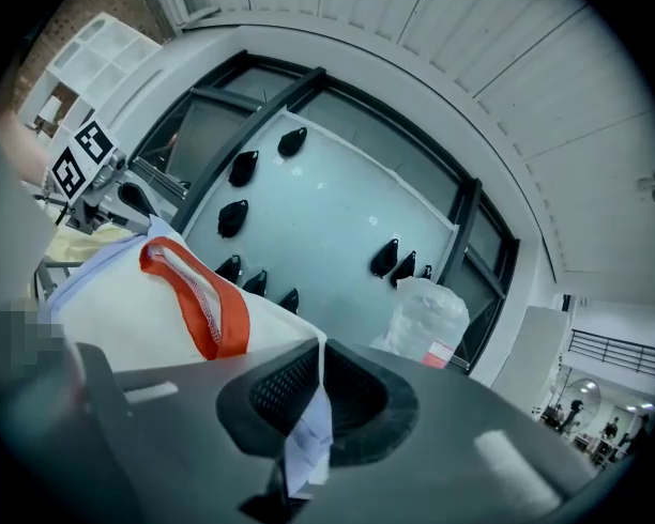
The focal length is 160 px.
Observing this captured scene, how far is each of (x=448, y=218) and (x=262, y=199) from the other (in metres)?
1.44

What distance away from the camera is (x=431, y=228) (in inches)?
42.10

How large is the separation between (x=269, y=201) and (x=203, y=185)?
407mm

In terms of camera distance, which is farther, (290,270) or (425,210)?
(425,210)

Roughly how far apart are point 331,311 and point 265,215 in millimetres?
703

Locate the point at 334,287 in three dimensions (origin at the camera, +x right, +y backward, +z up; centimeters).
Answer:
(4.2, -96.9, -15.1)

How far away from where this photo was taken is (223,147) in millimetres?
754

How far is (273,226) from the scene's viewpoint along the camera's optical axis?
35.98 inches

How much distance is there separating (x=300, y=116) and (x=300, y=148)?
0.36 meters

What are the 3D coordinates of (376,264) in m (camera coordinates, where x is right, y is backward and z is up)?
(0.298, -0.974, -0.016)

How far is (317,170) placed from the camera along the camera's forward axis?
947 millimetres

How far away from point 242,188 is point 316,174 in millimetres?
472

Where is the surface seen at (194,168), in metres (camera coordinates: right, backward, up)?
(-1.031, -0.929, 0.731)

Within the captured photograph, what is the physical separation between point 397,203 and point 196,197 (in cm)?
127.2

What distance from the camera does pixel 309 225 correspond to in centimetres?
94.3

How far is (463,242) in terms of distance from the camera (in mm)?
1000

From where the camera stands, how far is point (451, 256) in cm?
102.6

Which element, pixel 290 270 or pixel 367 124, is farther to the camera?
pixel 367 124

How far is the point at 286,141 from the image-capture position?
878 millimetres

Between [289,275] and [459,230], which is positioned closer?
[289,275]

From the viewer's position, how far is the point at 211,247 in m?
0.86
